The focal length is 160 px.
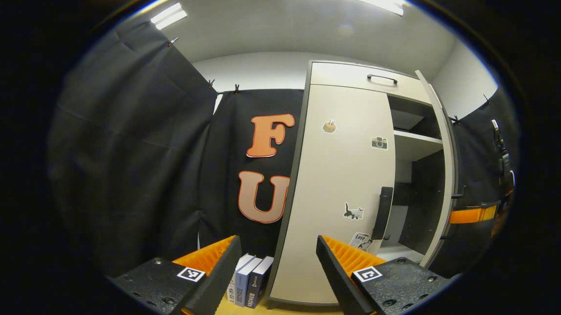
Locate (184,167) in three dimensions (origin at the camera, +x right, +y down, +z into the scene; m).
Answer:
(-0.543, 0.060, 0.770)

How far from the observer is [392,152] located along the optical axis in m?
0.339

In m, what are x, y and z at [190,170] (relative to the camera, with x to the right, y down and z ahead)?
(-0.519, 0.083, 0.791)

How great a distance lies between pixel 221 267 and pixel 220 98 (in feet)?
4.097

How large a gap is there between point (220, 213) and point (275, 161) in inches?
19.49

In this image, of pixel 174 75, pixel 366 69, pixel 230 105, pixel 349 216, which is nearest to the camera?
pixel 349 216

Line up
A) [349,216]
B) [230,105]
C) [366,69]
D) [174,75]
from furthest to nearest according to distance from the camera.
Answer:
[230,105], [174,75], [366,69], [349,216]

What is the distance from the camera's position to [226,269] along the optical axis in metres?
0.085

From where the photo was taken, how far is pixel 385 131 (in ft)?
1.183

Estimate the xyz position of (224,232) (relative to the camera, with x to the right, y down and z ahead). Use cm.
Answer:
(-35.1, 53.2, 82.7)

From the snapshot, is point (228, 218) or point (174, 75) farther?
point (228, 218)

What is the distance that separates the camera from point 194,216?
75.7 centimetres

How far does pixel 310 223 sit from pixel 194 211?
0.739 m

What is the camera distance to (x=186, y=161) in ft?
2.576

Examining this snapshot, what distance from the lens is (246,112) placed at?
3.340 ft

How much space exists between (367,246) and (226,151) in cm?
92.3

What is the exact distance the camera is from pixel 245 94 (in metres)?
1.077

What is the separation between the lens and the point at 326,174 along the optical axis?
366mm

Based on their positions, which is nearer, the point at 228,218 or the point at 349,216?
the point at 349,216

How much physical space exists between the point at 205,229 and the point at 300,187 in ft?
2.541

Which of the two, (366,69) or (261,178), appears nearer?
(366,69)

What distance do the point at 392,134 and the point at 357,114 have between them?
12.0cm

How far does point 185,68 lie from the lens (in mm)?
659
